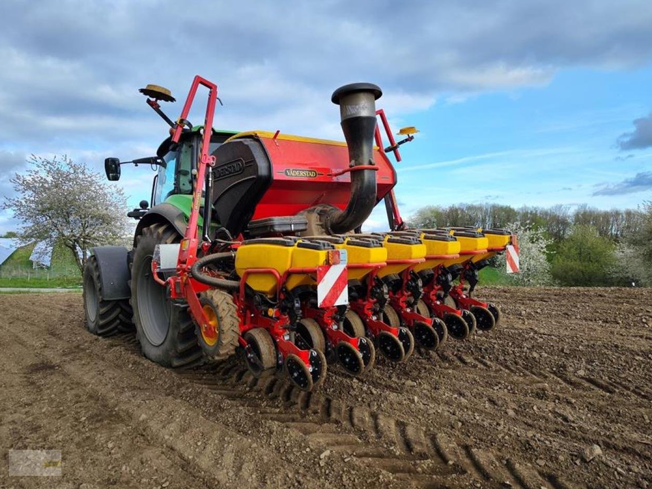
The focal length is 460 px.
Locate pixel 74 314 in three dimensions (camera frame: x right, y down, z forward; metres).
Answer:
(-4.63, 1.30, 8.43)

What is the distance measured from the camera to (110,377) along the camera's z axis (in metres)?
4.47

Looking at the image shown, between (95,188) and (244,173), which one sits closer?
(244,173)

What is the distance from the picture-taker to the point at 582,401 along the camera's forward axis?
352 cm

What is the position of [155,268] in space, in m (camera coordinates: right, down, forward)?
(-1.60, 0.22, 4.29)

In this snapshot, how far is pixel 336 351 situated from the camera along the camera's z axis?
11.2ft

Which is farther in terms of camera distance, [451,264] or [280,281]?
[451,264]

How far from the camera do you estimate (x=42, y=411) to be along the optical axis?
3.71m

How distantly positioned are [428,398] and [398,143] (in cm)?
285

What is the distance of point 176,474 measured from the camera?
2.67 meters

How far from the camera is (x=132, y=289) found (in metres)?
5.10

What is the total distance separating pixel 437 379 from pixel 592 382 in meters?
1.30

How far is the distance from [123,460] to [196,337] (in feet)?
4.76

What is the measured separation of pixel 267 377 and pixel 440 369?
158cm

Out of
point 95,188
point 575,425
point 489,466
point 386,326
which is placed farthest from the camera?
point 95,188

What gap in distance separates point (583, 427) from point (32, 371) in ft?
17.0

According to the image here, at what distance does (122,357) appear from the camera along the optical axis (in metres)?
5.12

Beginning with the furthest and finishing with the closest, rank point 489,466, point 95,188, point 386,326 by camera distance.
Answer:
point 95,188 > point 386,326 > point 489,466

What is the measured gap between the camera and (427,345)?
415cm

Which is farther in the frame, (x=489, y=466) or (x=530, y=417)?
(x=530, y=417)

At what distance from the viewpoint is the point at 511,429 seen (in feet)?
10.0

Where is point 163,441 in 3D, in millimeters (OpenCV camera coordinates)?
(-1086, 1315, 3068)

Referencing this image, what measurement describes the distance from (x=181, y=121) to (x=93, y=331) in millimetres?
3728
